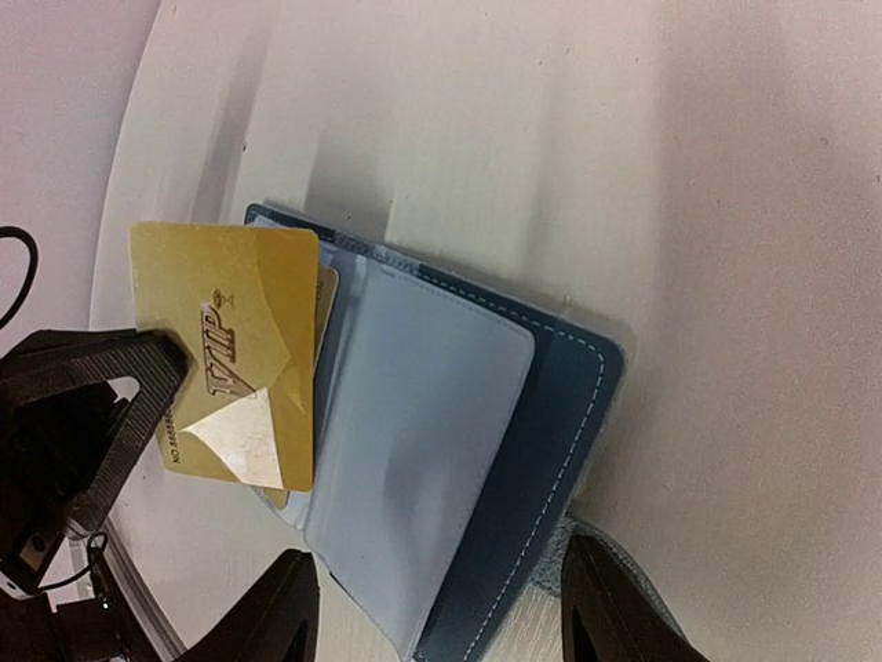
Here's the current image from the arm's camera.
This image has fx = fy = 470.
Would a straight approach by the gripper come within 2.8 centimetres of the blue card holder at <565, 386>?
no
What's the horizontal direction, as seen in this image, that the gold credit card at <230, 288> should be moved to line up with the gripper?
right
Would the gripper's fingertips stop short of the gold credit card on a forward move of 3 centimetres?
yes
